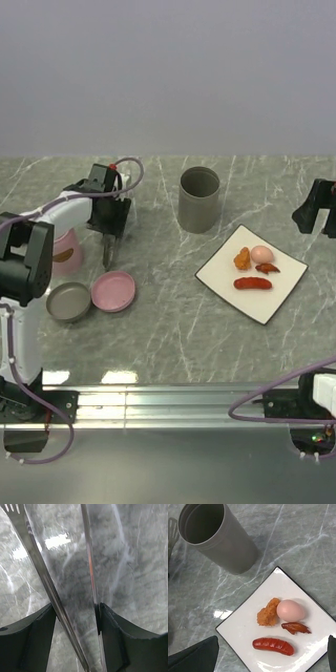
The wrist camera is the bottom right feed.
1. how much do we shift the wrist sideways to center the fingers on the white square plate seen at (304, 662)
Measure in mm.
60 millimeters to the right
2. What is the forward (approach-axis) distance from the jaw tips to the red sausage seen at (273, 645), in mm?
about 133 millimeters
3. Estimate how much forward motion is left before the fingertips draw level with the pale pink egg seen at (290, 610). Measure in mm.
about 182 millimeters
